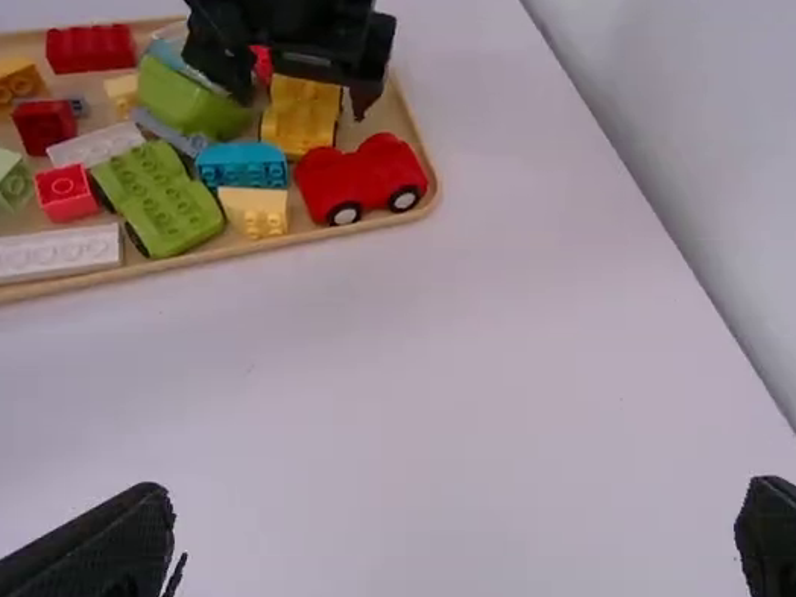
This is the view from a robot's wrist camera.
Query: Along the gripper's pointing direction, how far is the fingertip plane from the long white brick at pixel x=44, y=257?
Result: Roughly 11.5 in.
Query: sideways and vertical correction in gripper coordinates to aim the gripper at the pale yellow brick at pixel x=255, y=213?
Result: Move the gripper 5.6 in left and 2.3 in down.
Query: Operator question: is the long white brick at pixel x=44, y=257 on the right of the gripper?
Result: No.
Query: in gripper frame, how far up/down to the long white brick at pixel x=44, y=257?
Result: The TCP, moving up or down in the end effector's frame to center on the long white brick at pixel x=44, y=257, needs to go 3.0 in down.
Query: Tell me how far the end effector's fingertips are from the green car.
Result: Approximately 15.6 in.
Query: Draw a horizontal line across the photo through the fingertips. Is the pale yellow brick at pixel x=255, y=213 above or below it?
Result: In the photo, the pale yellow brick at pixel x=255, y=213 is above the fingertips.
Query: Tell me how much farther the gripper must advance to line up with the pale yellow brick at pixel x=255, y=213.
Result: About 13.0 in.
